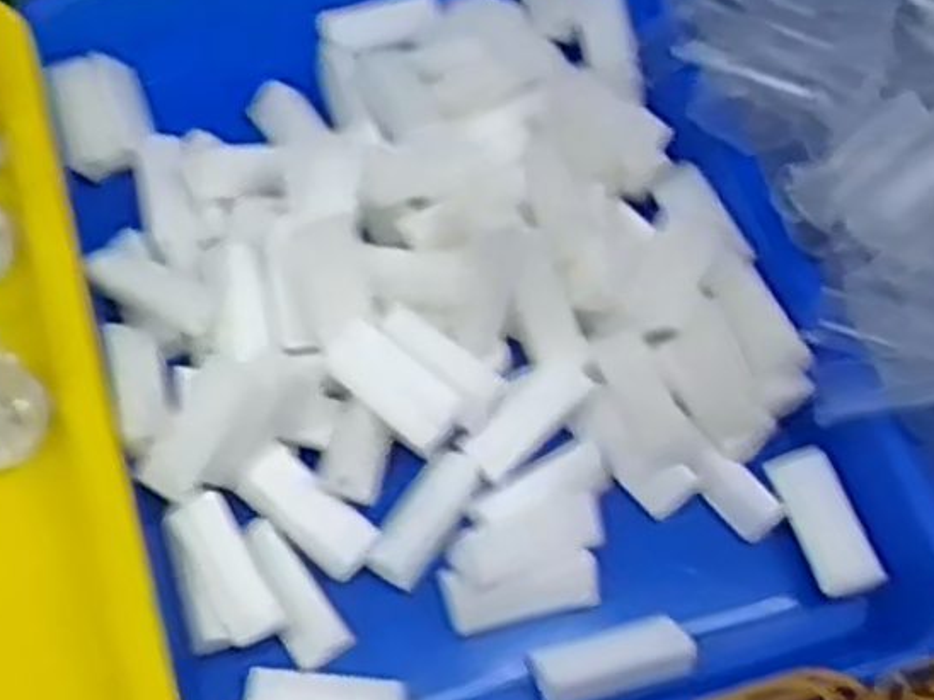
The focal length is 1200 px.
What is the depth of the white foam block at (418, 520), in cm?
38.4
